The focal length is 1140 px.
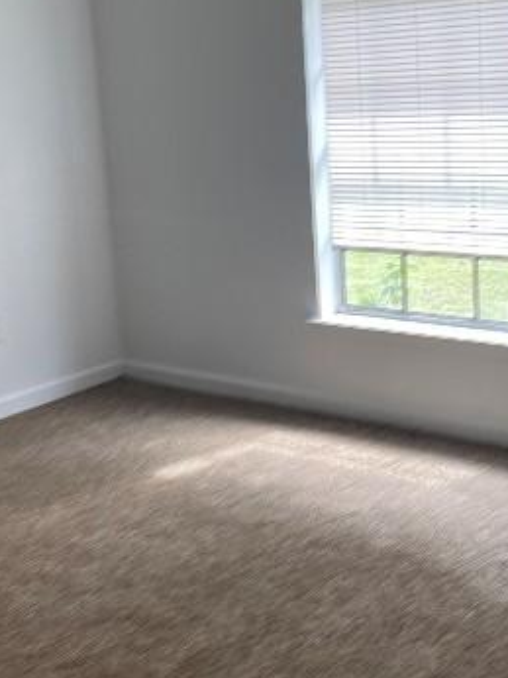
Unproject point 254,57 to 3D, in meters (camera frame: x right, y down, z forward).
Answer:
(0.00, -0.99, 3.97)

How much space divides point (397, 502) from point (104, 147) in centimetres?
207

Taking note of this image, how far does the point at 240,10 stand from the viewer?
396cm

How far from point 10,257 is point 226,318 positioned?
84 cm

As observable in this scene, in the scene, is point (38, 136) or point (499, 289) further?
point (38, 136)

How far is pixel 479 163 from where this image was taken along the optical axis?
348 centimetres

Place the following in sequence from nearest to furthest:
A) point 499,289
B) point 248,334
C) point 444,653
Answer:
point 444,653, point 499,289, point 248,334

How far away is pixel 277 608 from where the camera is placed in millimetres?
2709

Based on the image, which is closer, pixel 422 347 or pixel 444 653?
pixel 444 653

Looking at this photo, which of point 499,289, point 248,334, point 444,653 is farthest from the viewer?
point 248,334

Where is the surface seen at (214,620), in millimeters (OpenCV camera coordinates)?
(-88, 640, 2677)

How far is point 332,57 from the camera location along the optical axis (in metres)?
3.78

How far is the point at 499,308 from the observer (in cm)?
361

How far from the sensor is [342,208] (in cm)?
391

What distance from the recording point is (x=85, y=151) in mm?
4524

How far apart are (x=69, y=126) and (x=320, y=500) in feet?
6.40

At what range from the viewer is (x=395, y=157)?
3.68 m

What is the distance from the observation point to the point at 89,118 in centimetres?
452

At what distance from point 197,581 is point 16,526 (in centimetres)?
70

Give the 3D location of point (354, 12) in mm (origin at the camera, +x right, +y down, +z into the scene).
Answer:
(328, -1071, 3675)

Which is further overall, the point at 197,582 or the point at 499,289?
the point at 499,289

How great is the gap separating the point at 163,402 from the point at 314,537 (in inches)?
56.4

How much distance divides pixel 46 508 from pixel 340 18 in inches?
71.6
